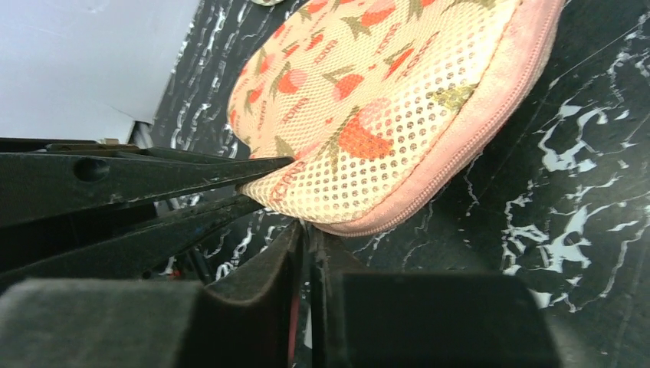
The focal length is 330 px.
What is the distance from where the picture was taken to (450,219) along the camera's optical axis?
0.753 ft

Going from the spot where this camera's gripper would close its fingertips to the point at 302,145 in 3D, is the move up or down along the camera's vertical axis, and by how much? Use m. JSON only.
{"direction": "up", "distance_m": 0.039}

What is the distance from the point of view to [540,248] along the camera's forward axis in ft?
0.631

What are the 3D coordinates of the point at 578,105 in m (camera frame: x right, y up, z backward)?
(0.145, 0.047, -0.188)

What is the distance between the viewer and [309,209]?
11.7cm

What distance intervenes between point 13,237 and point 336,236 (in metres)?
0.103

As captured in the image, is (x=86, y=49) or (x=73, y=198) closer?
(x=73, y=198)

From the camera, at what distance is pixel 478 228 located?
0.710 ft

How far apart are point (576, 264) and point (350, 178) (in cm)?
15.4

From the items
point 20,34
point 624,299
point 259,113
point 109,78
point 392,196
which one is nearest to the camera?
point 392,196

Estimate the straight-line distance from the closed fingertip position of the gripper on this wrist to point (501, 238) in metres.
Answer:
0.132

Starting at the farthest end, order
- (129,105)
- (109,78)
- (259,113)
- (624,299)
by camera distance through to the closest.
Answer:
(129,105) → (109,78) → (259,113) → (624,299)

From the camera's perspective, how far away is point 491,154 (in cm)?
21.6

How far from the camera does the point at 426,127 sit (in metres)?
0.102

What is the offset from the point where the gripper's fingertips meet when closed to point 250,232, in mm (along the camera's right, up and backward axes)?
(-77, -34, -230)

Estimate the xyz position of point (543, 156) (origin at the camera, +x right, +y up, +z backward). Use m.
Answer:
(0.130, 0.018, -0.197)

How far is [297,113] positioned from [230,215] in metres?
0.080

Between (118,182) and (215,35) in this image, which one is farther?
(215,35)

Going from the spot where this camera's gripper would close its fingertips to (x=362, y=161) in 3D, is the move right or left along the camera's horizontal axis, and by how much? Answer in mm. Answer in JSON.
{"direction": "right", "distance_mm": 21}

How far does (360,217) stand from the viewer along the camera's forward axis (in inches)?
4.24

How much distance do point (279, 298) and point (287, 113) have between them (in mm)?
145

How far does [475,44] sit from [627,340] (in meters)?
0.171

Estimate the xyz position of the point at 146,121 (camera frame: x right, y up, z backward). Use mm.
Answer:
(-352, 130, -651)

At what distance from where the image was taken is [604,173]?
0.177 m

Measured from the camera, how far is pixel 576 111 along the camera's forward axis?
0.188 metres

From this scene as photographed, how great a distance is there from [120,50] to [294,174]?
59.0cm

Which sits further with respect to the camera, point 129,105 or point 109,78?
point 129,105
